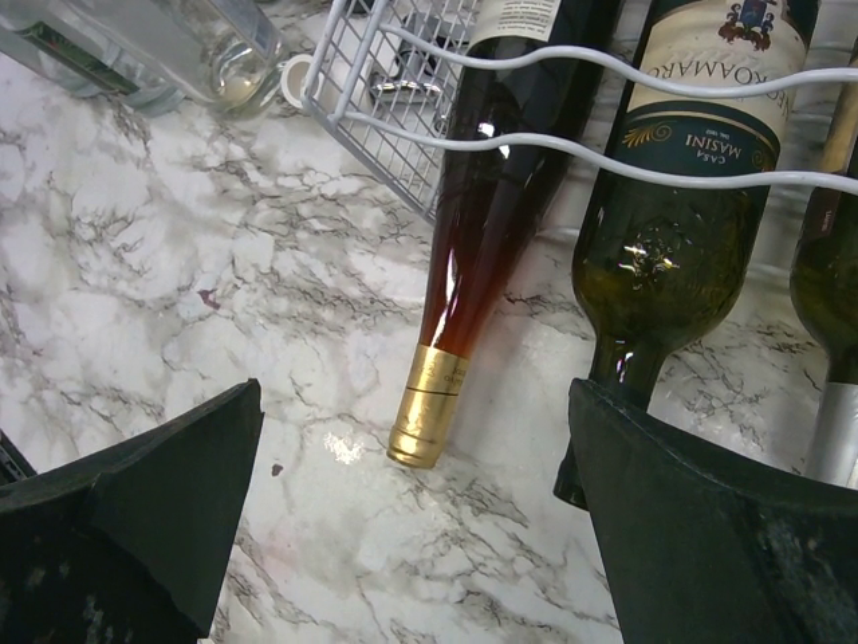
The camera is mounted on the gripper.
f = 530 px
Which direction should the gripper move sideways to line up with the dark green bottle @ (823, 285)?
right
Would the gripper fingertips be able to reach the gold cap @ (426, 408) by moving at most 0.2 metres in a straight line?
yes
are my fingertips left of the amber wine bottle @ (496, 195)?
yes
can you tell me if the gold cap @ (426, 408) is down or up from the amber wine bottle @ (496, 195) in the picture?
down
